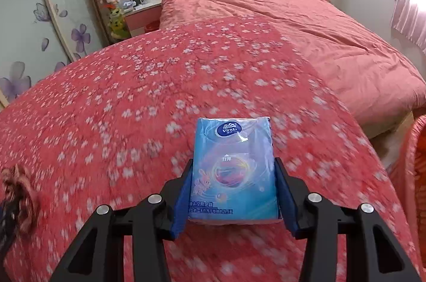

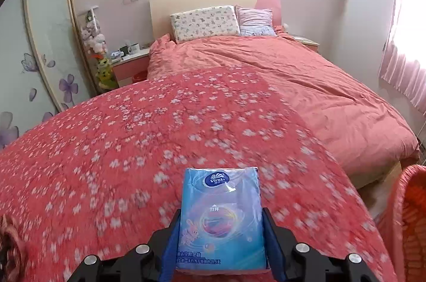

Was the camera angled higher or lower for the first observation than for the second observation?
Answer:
lower
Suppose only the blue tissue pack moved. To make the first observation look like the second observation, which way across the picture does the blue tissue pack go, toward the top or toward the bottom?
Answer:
toward the bottom
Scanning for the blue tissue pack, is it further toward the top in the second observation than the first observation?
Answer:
no
